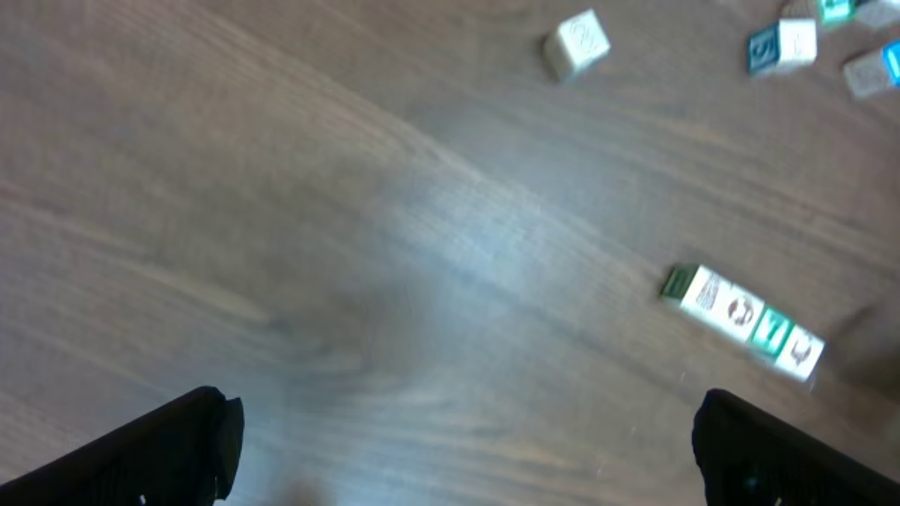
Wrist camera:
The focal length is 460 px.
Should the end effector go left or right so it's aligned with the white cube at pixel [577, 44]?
Right.
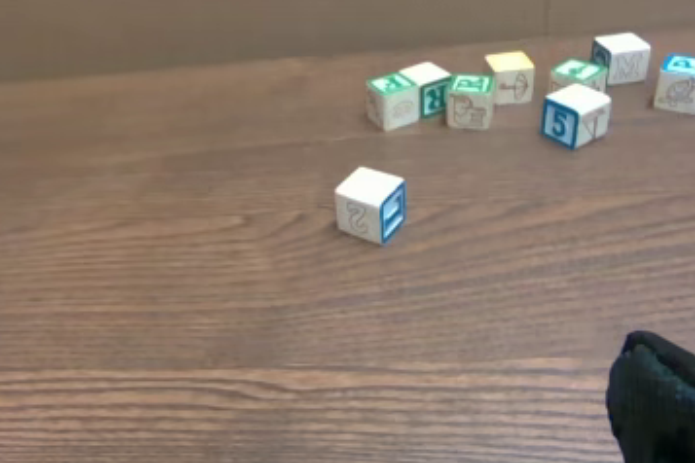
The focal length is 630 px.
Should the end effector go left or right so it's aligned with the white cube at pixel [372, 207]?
Right.
